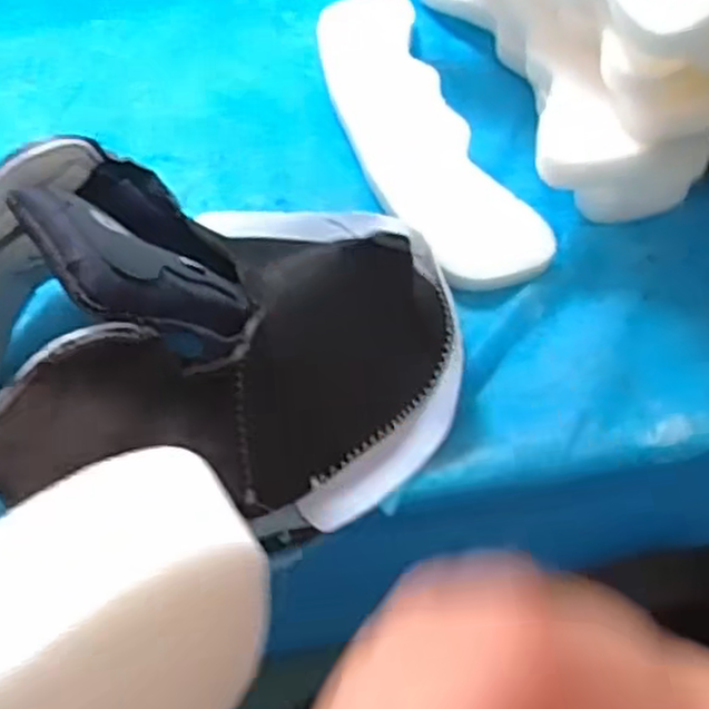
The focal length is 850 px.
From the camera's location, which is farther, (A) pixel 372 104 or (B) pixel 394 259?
(A) pixel 372 104

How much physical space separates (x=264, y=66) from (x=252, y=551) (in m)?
0.467

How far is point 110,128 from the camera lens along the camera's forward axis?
1.788 feet

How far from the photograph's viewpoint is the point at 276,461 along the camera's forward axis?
406mm

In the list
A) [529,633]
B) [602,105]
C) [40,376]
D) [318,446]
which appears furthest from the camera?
[602,105]

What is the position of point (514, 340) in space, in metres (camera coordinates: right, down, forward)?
(0.086, -0.009, 0.478)

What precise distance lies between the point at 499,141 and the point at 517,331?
147mm

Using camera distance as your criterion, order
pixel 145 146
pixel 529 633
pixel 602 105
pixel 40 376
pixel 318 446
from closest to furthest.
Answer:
pixel 529 633
pixel 40 376
pixel 318 446
pixel 602 105
pixel 145 146

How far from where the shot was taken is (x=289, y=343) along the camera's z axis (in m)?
0.402

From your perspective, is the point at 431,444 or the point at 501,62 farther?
the point at 501,62

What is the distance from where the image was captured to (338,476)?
0.426 m

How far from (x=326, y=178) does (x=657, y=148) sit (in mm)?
192

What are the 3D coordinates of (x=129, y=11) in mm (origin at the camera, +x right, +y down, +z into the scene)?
(-170, -260, 620)

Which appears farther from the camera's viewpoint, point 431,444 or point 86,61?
point 86,61

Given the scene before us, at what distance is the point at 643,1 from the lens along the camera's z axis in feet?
1.403

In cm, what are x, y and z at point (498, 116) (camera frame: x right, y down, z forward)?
(9.3, -15.8, 57.0)

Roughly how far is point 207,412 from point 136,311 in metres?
0.069

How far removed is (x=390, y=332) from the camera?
1.436 ft

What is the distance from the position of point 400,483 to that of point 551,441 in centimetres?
8.1

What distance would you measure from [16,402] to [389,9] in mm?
417

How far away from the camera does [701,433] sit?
461 millimetres

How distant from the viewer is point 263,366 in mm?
394

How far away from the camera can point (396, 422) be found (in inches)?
17.42
